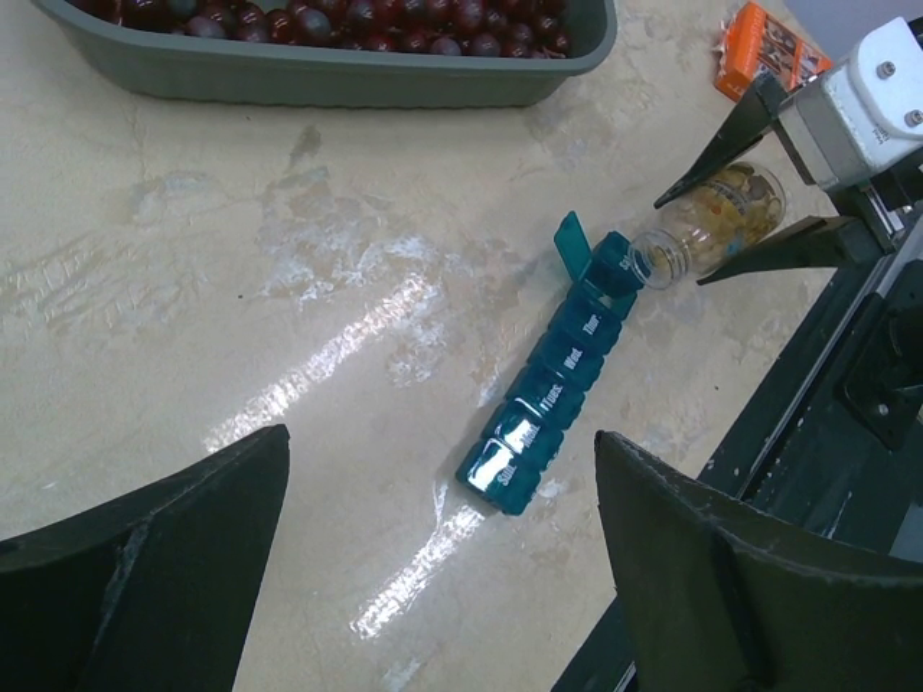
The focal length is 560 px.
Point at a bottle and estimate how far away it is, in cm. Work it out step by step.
Pixel: (723, 216)
Opposite edges: (635, 271), (778, 182)
Apparent size = sqrt((778 - 635)**2 + (271 - 182)**2) = 168 px
True size ~ 9.8 cm
Distance = focal length * true size / apparent size = 560 * 9.8 / 168 = 32.7 cm
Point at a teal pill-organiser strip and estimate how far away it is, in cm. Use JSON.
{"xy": [521, 440], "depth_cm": 31.3}
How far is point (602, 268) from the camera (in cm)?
37.0
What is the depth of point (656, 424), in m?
0.379
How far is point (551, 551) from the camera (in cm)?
32.7
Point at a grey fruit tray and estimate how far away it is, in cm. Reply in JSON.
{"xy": [165, 65], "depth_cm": 27.9}
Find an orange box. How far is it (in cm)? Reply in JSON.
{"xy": [760, 43], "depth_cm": 50.5}
